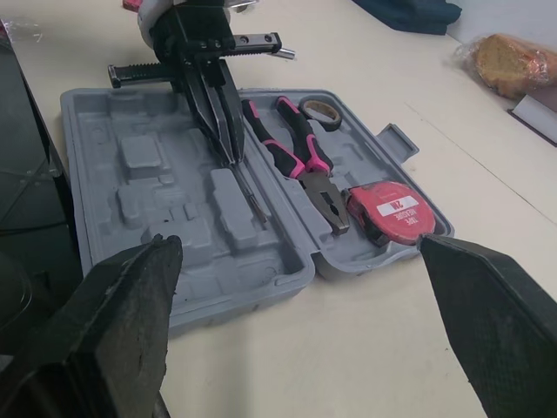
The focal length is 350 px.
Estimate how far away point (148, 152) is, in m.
0.24
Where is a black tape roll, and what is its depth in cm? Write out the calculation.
Location: (316, 109)
Edge pixels: (303, 100), (340, 124)
Span in the image = √((340 − 303)² + (124 − 100)²) = 44 px
Actual span ≈ 4.6 cm
Depth = focal length × actual span / span in the image = 350 × 4.6 / 44 = 36.6 cm
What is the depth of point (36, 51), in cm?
32.0
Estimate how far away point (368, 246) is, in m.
0.25
